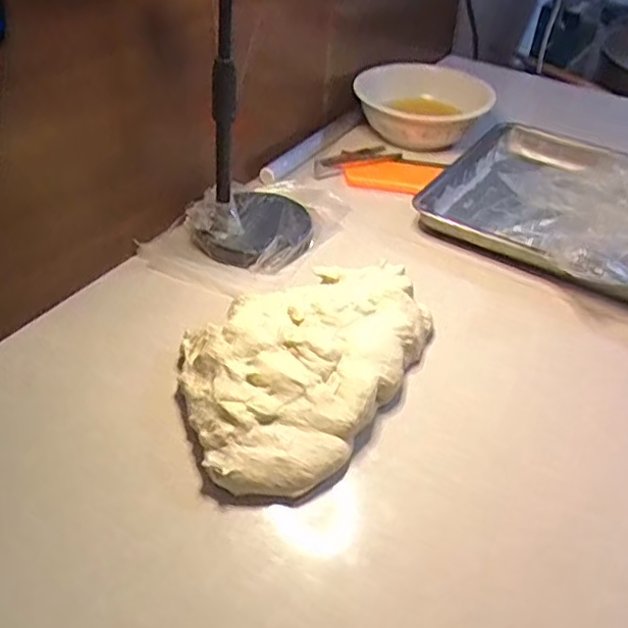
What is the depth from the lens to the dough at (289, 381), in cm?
74.3
